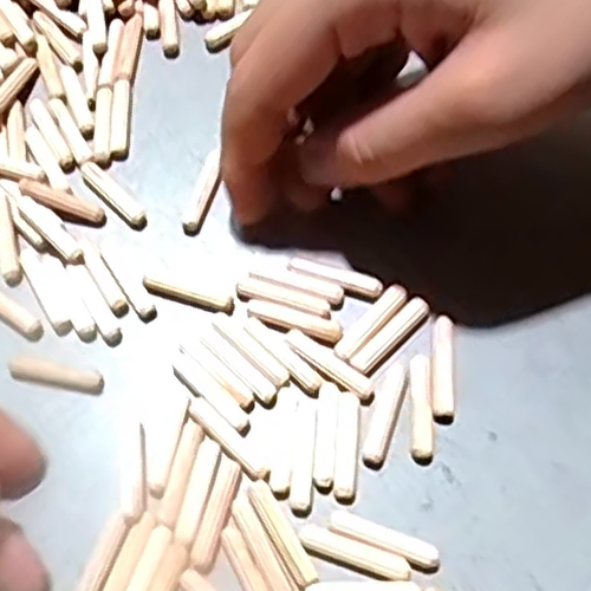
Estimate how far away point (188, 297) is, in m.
0.248
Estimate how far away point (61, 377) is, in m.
0.243
